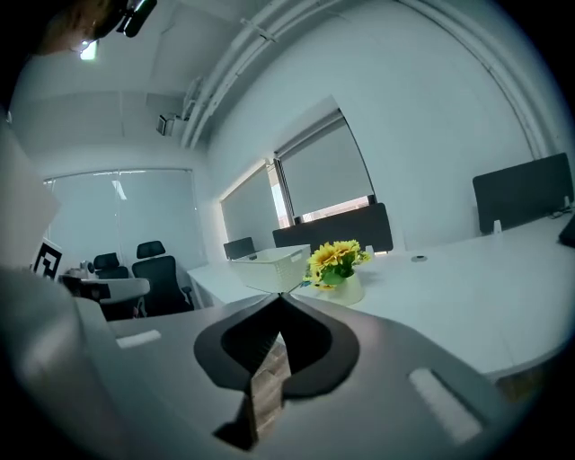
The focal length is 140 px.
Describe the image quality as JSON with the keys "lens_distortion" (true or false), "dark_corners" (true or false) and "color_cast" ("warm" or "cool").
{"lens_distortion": true, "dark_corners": true, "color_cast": "cool"}

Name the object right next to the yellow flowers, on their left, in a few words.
a white box-like container

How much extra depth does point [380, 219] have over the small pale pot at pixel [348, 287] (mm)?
226 millimetres

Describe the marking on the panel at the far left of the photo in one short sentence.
It has a black-and-white square marker pattern, like a fiducial tag.

